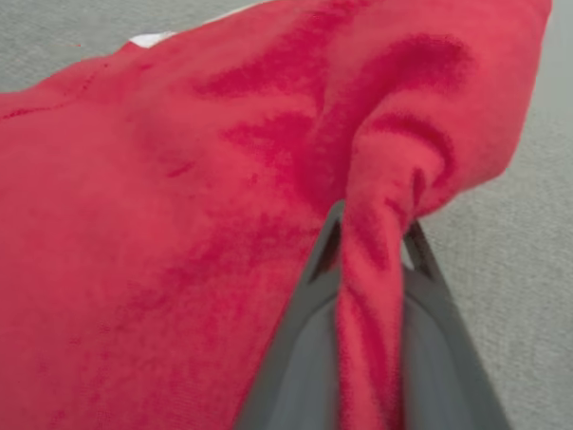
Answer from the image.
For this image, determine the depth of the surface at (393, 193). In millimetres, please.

Maybe 81 mm.

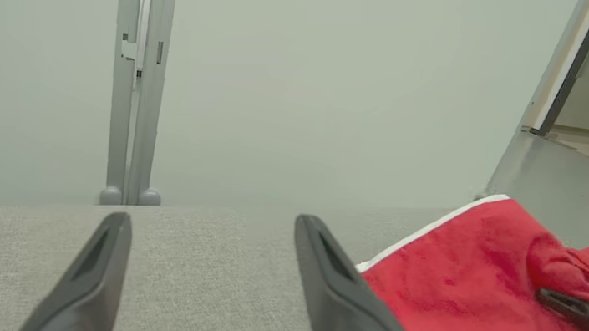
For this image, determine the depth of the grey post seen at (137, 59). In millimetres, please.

Maybe 635 mm.

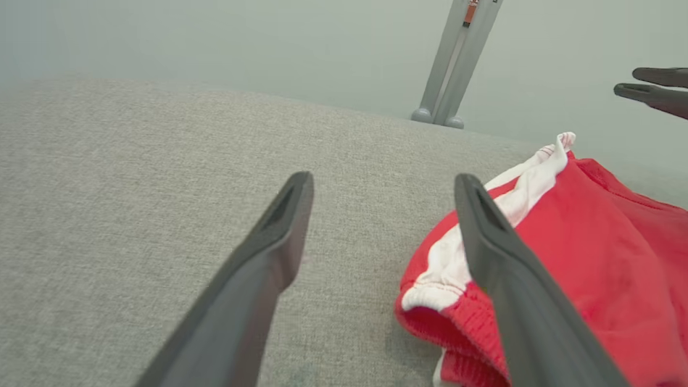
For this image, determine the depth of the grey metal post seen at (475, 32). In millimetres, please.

Maybe 597 mm.

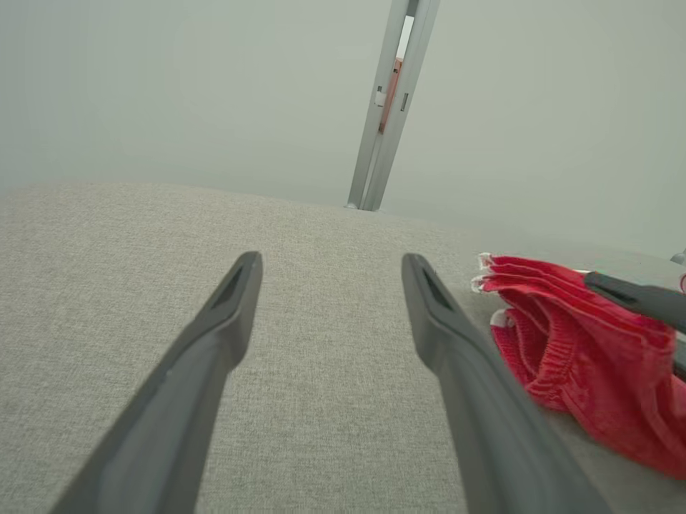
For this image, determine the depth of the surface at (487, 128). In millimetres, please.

Maybe 762 mm.

